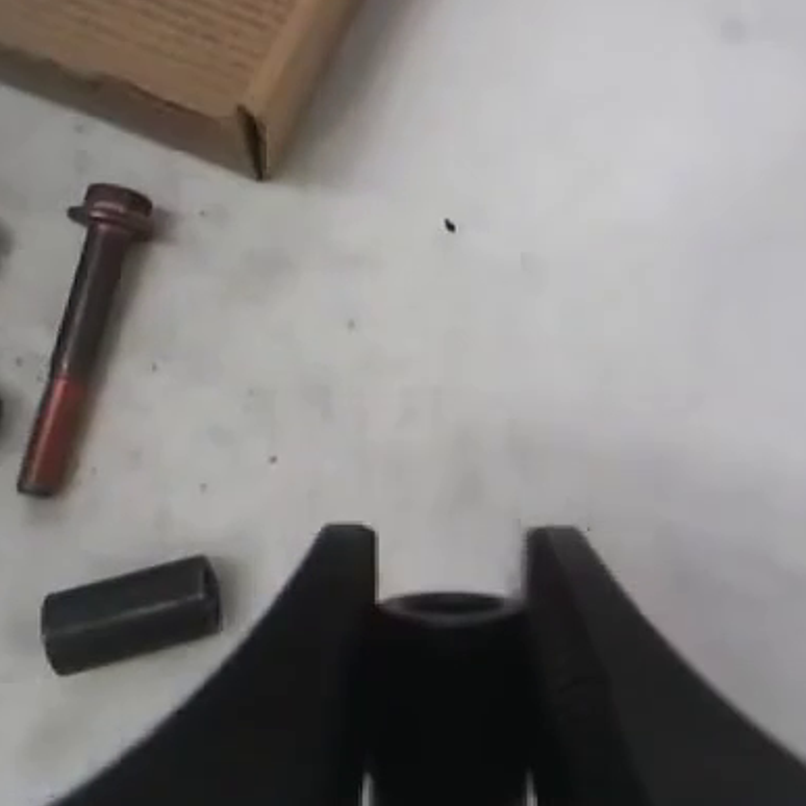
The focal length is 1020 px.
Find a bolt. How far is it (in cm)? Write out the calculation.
Position in the image: (113, 213)
Endpoints: (19, 487), (122, 188)
Size in pixels = √((122 - 19)² + (487 - 188)²) = 316 px
Actual size ≈ 7.0 cm
Depth = focal length · actual size / size in pixels = 1020 · 7.0 / 316 = 22.6 cm
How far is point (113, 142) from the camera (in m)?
0.253
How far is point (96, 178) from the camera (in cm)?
25.0
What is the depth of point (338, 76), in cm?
26.1
